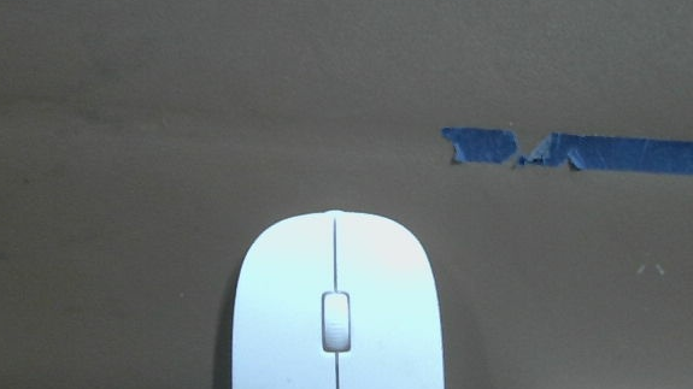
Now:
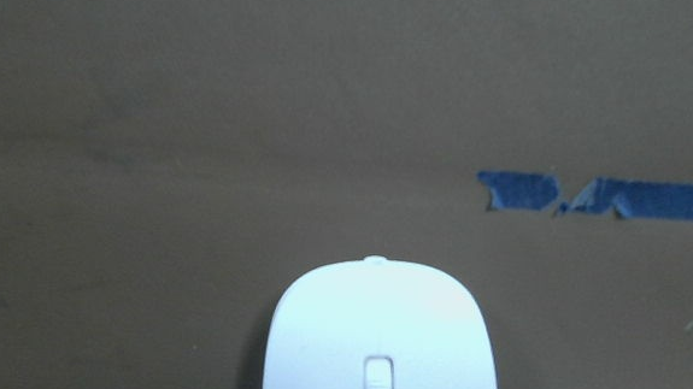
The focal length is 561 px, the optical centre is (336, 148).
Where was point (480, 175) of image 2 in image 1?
[444, 131]
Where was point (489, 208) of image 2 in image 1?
[453, 162]
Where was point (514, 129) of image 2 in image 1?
[474, 88]
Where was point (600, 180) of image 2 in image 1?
[555, 134]
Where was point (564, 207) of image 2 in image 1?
[522, 160]
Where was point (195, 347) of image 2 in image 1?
[181, 296]
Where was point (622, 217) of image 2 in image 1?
[576, 169]
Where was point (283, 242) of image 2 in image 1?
[263, 196]
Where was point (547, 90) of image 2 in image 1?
[505, 52]
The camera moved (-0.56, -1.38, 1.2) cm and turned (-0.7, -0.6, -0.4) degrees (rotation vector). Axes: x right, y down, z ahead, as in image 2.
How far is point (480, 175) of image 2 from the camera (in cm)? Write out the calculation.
In image 1: (444, 131)
Lens distortion: small
Corrected for the turn = (444, 131) rotated by (0.7, 0.6, 0.4) degrees = (450, 125)
Parallax in y = 125 − 175 = -50 px
Pixels from centre = 125 − 148 = -23 px
Depth = (focal length × move down − pixels from centre × move ahead) ÷ parallax = (561 × (-1.38) − (-23) × 1.2) ÷ (-50) = (-774.18 − (-27.6)) ÷ (-50) = -746.58 ÷ (-50) = 14.9 cm
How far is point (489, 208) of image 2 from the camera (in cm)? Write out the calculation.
In image 1: (453, 162)
Lens distortion: small
Corrected for the turn = (453, 162) rotated by (0.7, 0.6, 0.4) degrees = (459, 156)
Parallax in y = 156 − 208 = -52 px
Pixels from centre = 156 − 148 = 8 px
Depth = (focal length × move down − pixels from centre × move ahead) ÷ parallax = (561 × (-1.38) − 8 × 1.2) ÷ (-52) = (-774.18 − 9.6) ÷ (-52) = -783.78 ÷ (-52) = 15.1 cm
